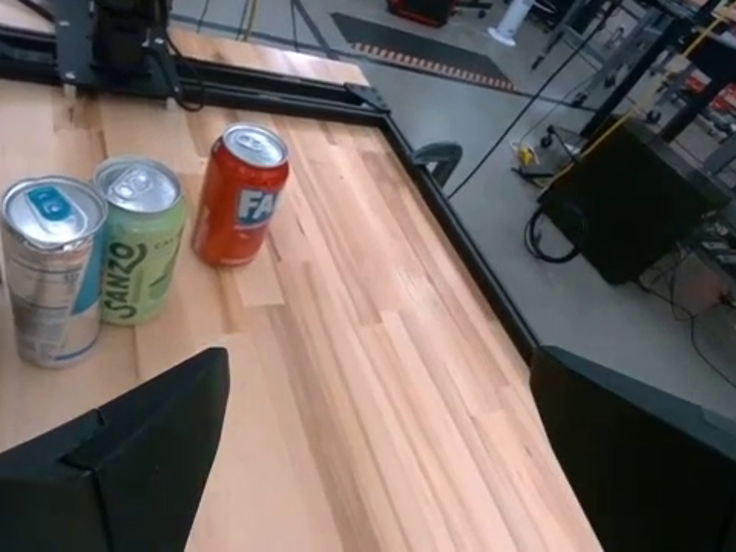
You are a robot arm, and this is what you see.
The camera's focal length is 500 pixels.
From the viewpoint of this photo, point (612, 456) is 0.083m away.
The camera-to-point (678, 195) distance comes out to 2.213m.
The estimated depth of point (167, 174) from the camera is 0.331m.
